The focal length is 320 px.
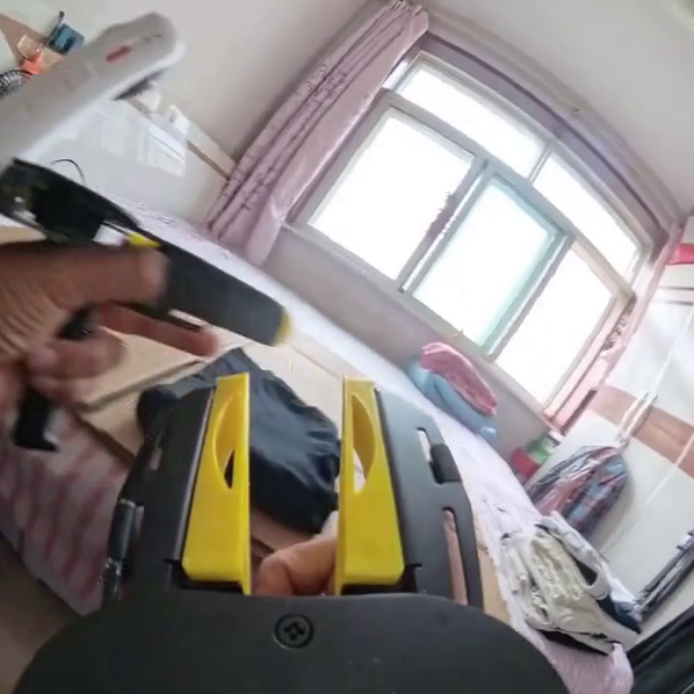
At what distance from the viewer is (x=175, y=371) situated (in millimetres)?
432

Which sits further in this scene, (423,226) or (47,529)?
(423,226)

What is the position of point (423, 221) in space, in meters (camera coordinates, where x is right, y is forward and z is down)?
(0.695, 2.785, -1.115)

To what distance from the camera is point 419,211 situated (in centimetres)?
277.6

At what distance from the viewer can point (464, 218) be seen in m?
2.760

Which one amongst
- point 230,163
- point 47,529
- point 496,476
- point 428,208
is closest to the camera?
point 47,529

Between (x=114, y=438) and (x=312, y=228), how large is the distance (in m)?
2.794

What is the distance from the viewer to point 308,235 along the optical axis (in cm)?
263.2

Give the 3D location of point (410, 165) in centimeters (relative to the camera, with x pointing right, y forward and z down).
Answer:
(61.4, 272.6, -163.9)

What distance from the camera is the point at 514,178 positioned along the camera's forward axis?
8.722ft

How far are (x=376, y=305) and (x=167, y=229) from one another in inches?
65.07

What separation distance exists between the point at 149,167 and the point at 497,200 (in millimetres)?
2803

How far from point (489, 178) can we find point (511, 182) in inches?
8.52

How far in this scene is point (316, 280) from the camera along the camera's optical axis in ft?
8.516

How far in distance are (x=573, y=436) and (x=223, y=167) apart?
135.67 inches

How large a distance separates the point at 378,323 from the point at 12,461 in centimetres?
251.2

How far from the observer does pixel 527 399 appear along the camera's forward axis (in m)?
2.754

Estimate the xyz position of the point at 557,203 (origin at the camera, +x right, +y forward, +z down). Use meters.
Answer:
(2.036, 2.654, -1.377)

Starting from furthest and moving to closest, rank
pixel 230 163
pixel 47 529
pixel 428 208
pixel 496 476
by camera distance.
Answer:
pixel 428 208 > pixel 230 163 > pixel 496 476 > pixel 47 529

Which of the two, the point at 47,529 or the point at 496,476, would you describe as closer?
the point at 47,529

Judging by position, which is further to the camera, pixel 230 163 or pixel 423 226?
pixel 423 226

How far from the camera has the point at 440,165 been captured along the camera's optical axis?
2.717 metres

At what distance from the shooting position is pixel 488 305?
2.868 metres
